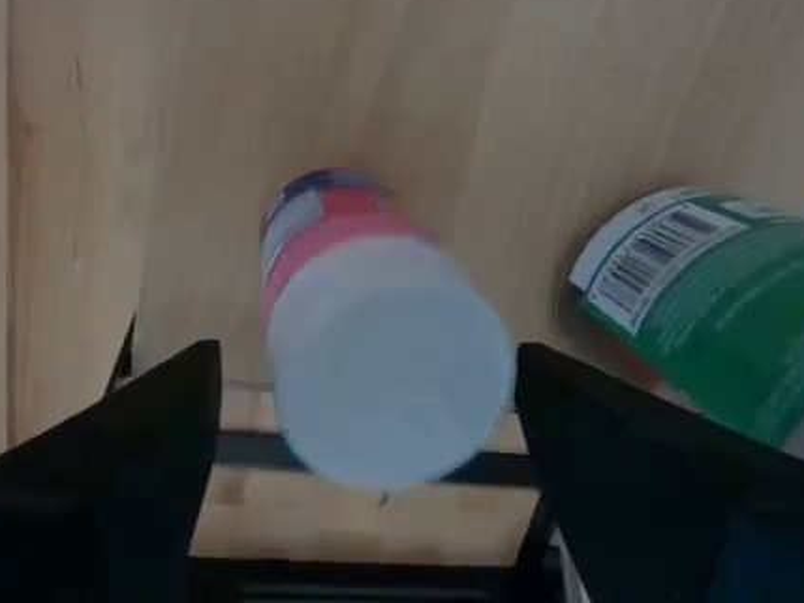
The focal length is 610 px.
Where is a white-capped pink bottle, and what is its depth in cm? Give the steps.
Pixel: (367, 344)
Opposite edges: (267, 336), (500, 320)
Apparent size = √((500 - 267)² + (336 - 320)²) = 234 px
Real size ≈ 3.7 cm
Depth = focal length × real size / apparent size = 610 × 3.7 / 234 = 9.6 cm
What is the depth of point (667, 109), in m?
0.171
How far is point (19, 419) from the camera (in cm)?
34.2
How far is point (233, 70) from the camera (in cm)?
15.0
